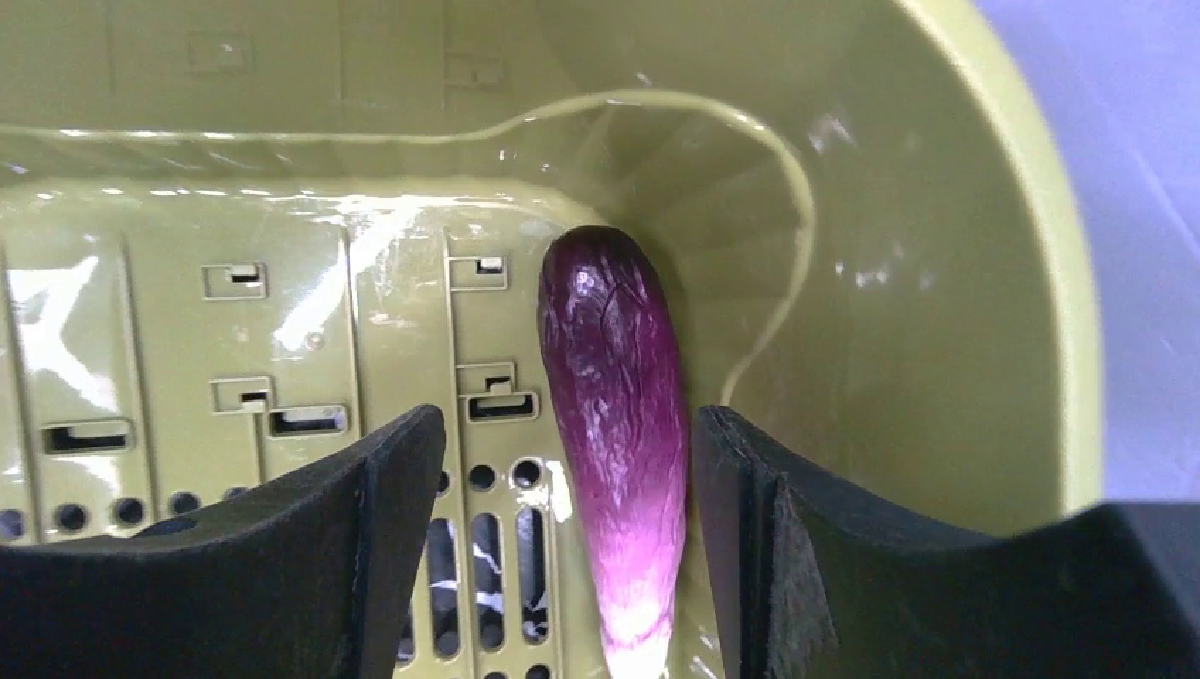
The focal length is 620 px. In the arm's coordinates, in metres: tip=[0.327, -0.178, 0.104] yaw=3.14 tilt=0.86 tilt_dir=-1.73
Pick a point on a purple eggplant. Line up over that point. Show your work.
Purple eggplant: at (610, 345)
Spot straight below the gripper: (546, 397)
Offset right in the picture ≈ 0.017 m
Offset up in the picture ≈ 0.016 m
Picture right, in the arm's axes = (cos(yaw), sin(yaw)) = (cos(3.14), sin(3.14)) = (-1.000, 0.002)
Picture up, in the arm's axes = (-sin(yaw), cos(yaw)) = (-0.002, -1.000)
Move = offset right × picture right + offset up × picture up = 0.017 × (-1.000, 0.002) + 0.016 × (-0.002, -1.000) = (-0.017, -0.016) m
Goal = tip + move = (0.327, -0.178) + (-0.017, -0.016) = (0.310, -0.194) m
Distance to move = √((-0.017)² + (-0.016)²) = 0.023 m
Lined up before moving (within 0.02 m)? 0.023 ≥ 0.02, so no
